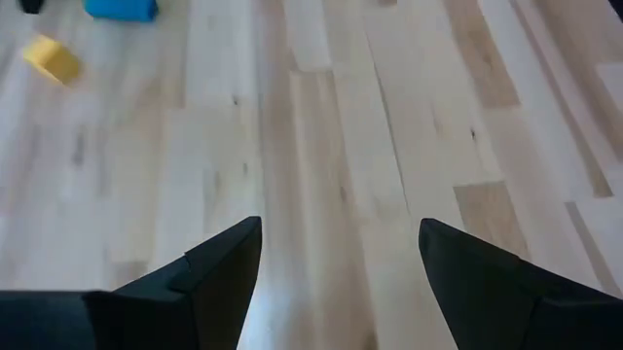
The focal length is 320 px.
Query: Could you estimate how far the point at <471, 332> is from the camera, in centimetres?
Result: ~7.8 cm
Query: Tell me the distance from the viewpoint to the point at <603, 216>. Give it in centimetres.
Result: ~26.1 cm
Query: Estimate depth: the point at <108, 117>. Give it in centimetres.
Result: ~31.8 cm
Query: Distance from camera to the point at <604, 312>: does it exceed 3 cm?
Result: yep
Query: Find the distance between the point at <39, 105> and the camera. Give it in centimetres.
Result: ~32.6 cm
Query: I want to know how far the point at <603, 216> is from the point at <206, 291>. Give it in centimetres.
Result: ~32.9 cm
